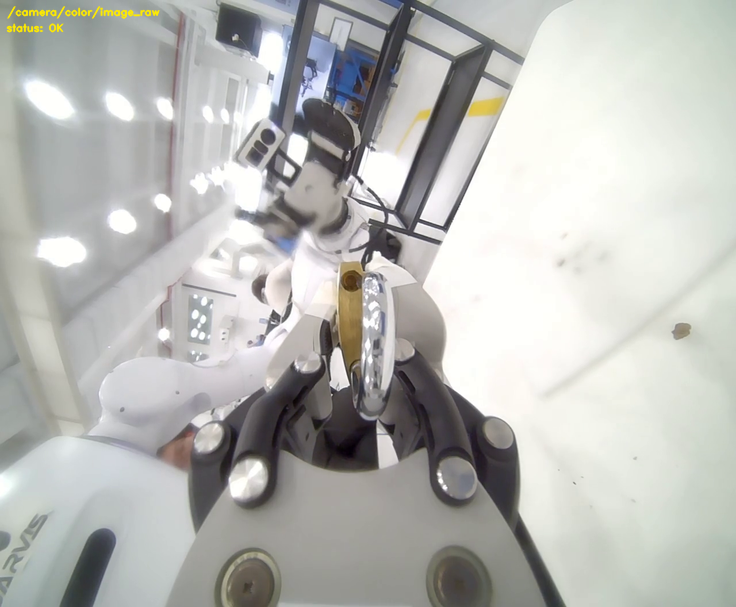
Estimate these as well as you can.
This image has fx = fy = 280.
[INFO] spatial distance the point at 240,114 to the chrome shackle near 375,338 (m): 6.00
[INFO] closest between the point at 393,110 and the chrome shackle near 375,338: chrome shackle near 375,338
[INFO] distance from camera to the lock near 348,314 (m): 0.10
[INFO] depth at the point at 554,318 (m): 0.31
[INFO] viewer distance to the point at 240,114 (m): 4.69
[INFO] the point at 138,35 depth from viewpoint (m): 3.02
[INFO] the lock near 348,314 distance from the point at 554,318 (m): 0.30
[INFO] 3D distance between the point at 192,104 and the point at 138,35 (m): 1.17
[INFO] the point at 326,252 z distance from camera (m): 0.40
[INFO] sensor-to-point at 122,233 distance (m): 3.71
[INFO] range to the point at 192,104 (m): 4.18
